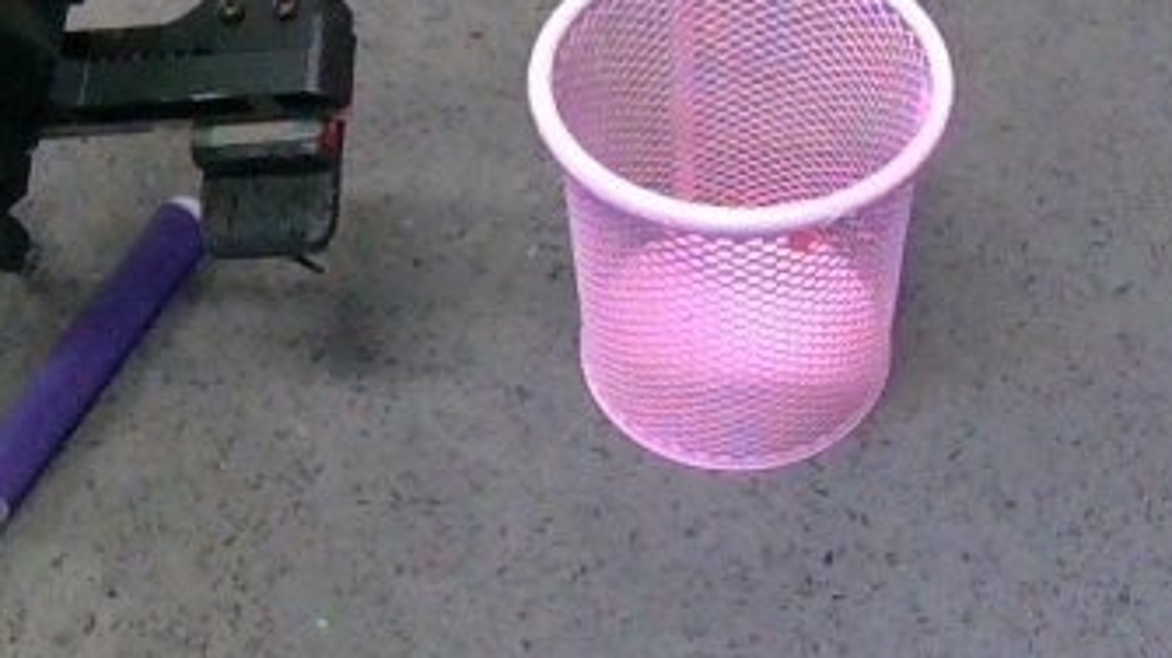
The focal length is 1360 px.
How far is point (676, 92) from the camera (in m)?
0.35
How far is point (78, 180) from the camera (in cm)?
40.7
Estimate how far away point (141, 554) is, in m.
0.33
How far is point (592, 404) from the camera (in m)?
0.36
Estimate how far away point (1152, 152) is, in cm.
41.4
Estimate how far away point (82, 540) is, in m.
0.33
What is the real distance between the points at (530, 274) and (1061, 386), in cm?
14.8
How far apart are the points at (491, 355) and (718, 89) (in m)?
0.09
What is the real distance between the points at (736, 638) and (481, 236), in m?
0.14
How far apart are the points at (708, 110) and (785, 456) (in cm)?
9.3
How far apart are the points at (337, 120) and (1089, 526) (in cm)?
20.1
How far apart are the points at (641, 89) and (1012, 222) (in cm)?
12.2
